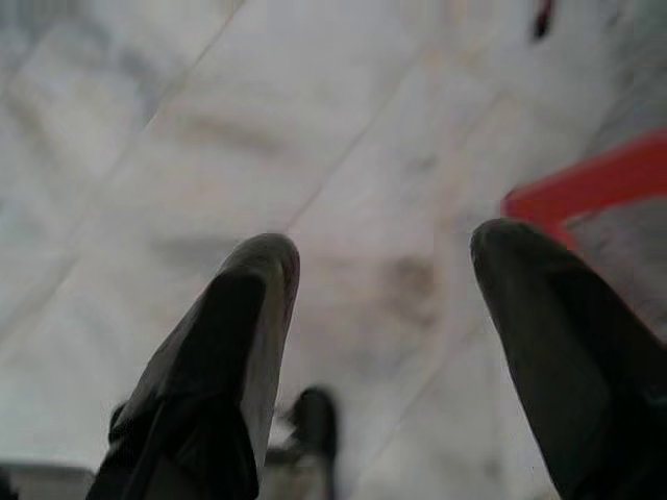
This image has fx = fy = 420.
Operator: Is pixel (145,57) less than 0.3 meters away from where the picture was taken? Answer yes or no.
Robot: no
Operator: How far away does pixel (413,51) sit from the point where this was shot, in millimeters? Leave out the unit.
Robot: 682
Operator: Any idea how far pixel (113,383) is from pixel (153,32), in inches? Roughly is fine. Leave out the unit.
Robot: 24
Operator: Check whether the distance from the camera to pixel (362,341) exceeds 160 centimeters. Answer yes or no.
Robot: no
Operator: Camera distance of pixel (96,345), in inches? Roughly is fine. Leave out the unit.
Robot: 27
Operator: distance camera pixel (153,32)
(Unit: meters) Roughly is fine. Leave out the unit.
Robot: 0.74
